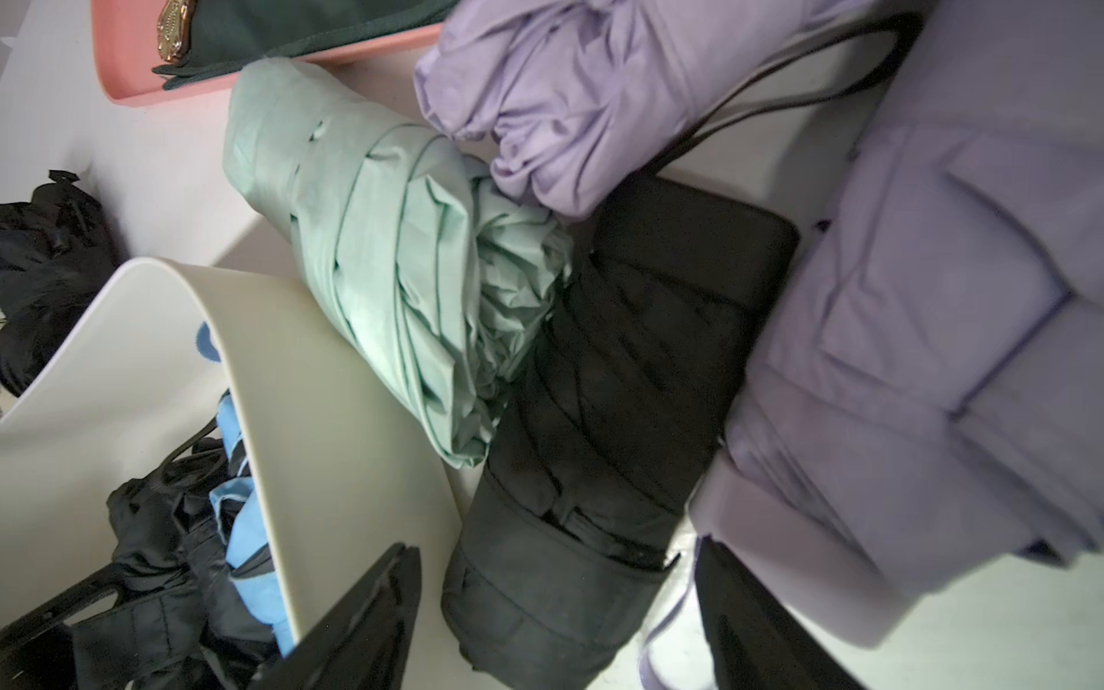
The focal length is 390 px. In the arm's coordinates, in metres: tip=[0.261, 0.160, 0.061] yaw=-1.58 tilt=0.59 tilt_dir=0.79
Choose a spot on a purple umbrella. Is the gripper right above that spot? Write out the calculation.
Purple umbrella: pixel (567, 101)
Where the gripper would land: (581, 527)
Offset right in the image ≈ 0.003 m
Offset up in the image ≈ 0.101 m
Image right, in the arm's axes = (cos(yaw), sin(yaw)) = (cos(-1.58), sin(-1.58)) = (-0.009, -1.000)
Image up, in the arm's axes = (-sin(yaw), cos(yaw)) = (1.000, -0.009)
Move = offset right × image right + offset up × image up = 0.003 × (-0.009, -1.000) + 0.101 × (1.000, -0.009) = (0.101, -0.004) m
Target = tip + move = (0.261, 0.160) + (0.101, -0.004) = (0.362, 0.156) m
Length of the move = √(0.101² + (-0.004)²) = 0.101 m
Lined up (within 0.02 m)? 0.101 ≥ 0.02, so no
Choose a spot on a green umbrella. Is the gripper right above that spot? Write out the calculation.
Green umbrella: pixel (388, 256)
Where the gripper would land: (581, 527)
Offset right in the image ≈ -0.048 m
Offset up in the image ≈ 0.071 m
Image right, in the arm's axes = (cos(yaw), sin(yaw)) = (cos(-1.58), sin(-1.58)) = (-0.009, -1.000)
Image up, in the arm's axes = (-sin(yaw), cos(yaw)) = (1.000, -0.009)
Move = offset right × image right + offset up × image up = -0.048 × (-0.009, -1.000) + 0.071 × (1.000, -0.009) = (0.071, 0.047) m
Target = tip + move = (0.261, 0.160) + (0.071, 0.047) = (0.332, 0.207) m
Length of the move = √(0.071² + 0.047²) = 0.085 m
Lined up (within 0.02 m)? 0.085 ≥ 0.02, so no
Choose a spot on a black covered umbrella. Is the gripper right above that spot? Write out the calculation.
Black covered umbrella: pixel (604, 388)
Where the gripper would land: (581, 527)
Offset right in the image ≈ 0.006 m
Offset up in the image ≈ 0.037 m
Image right, in the arm's axes = (cos(yaw), sin(yaw)) = (cos(-1.58), sin(-1.58)) = (-0.009, -1.000)
Image up, in the arm's axes = (-sin(yaw), cos(yaw)) = (1.000, -0.009)
Move = offset right × image right + offset up × image up = 0.006 × (-0.009, -1.000) + 0.037 × (1.000, -0.009) = (0.037, -0.006) m
Target = tip + move = (0.261, 0.160) + (0.037, -0.006) = (0.298, 0.154) m
Length of the move = √(0.037² + (-0.006)²) = 0.037 m
Lined up (within 0.02 m)? 0.037 ≥ 0.02, so no
